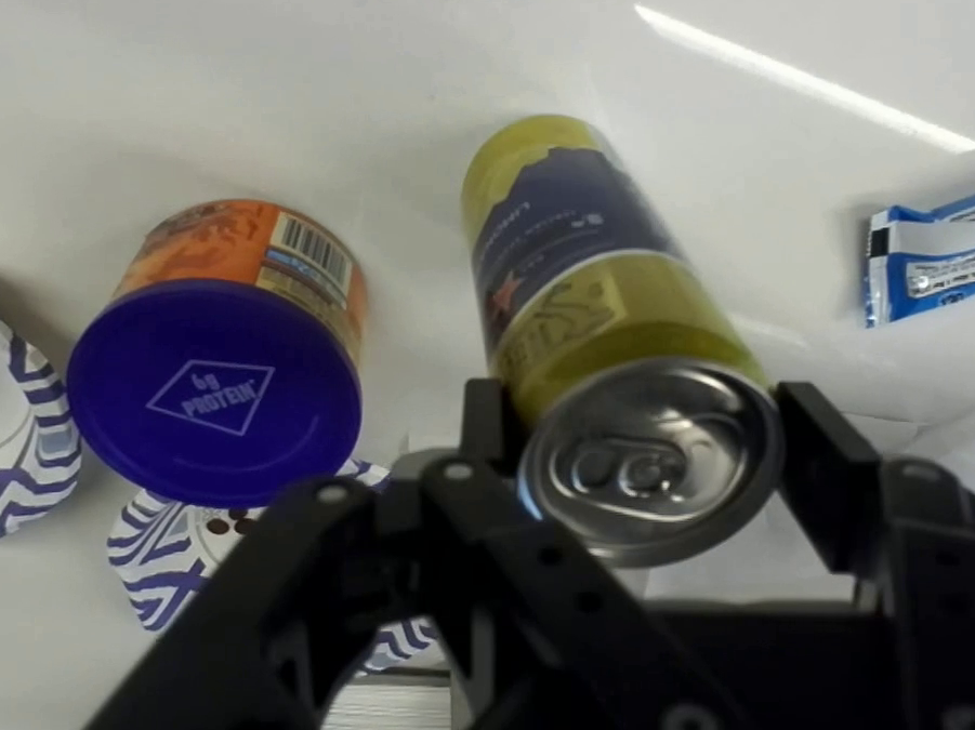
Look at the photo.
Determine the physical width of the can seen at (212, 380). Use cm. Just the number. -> 8.0
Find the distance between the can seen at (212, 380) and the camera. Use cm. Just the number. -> 24.0
